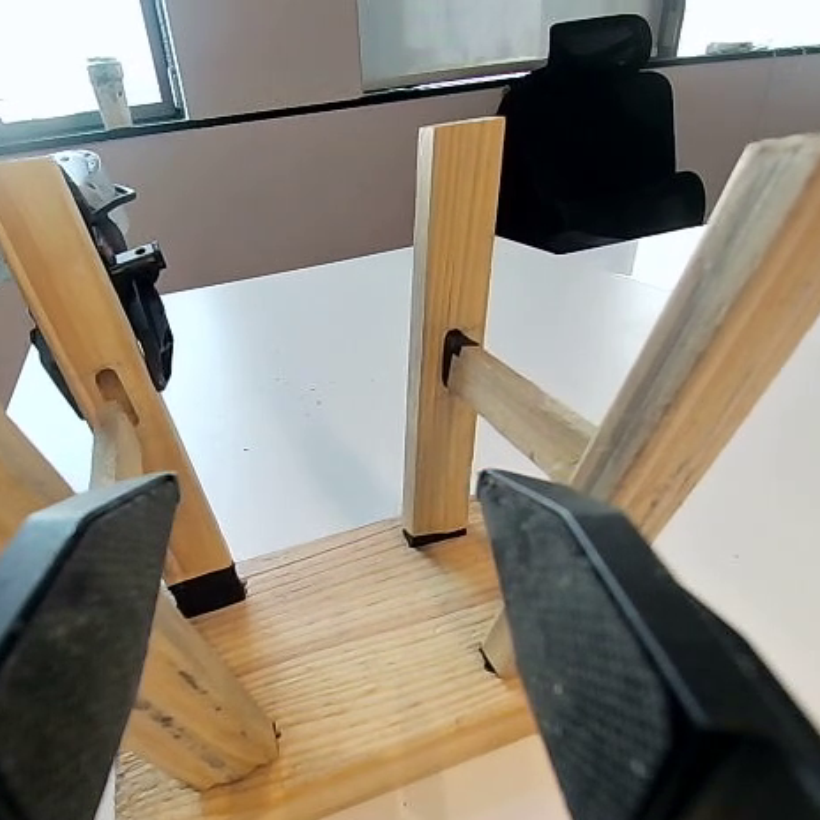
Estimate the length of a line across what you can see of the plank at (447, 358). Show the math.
Real size ~ 20.1 cm
Edge pixels: (437, 537), (462, 122)
Size in pixels = sqrt((462 - 437)**2 + (537 - 122)**2) = 416 px
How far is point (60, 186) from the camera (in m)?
0.21
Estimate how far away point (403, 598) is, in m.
0.28
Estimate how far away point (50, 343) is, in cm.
23.1
